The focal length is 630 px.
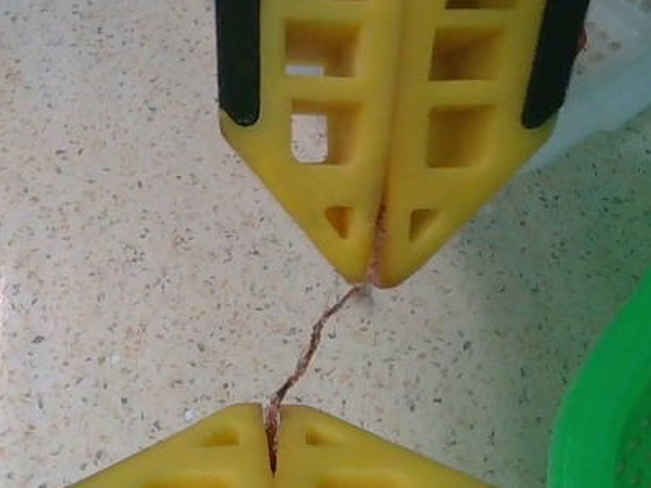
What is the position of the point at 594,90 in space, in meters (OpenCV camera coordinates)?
(0.094, -0.054, 0.226)

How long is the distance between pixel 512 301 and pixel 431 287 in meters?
0.04

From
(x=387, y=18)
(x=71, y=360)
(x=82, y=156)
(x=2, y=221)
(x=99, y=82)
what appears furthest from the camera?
(x=99, y=82)

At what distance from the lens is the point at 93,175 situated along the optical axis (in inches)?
12.17

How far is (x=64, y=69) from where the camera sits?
33.6 cm

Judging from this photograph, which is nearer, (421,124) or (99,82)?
(421,124)

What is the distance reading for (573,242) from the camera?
0.32 meters

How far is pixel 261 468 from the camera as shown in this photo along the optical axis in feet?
0.24

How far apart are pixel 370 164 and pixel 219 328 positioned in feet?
0.67

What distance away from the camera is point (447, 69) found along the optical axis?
10.0 cm

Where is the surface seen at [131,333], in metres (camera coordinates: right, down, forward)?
(-0.087, 0.040, 0.277)

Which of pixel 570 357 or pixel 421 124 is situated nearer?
pixel 421 124

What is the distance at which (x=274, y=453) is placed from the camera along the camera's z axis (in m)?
0.08

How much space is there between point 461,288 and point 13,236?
0.22 metres

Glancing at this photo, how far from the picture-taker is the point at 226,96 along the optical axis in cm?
8.6

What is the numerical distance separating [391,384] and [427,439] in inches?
1.04

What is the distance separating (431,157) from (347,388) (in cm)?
18.6

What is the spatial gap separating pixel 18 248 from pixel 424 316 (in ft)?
0.64

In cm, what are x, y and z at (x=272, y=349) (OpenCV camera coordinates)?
(-2.4, 4.7, 28.1)

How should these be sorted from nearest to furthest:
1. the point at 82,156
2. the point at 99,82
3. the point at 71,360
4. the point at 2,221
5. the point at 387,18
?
the point at 387,18
the point at 71,360
the point at 2,221
the point at 82,156
the point at 99,82

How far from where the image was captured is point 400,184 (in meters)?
0.10

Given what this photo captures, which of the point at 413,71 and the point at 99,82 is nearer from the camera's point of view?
the point at 413,71

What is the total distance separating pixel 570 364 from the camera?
0.962ft
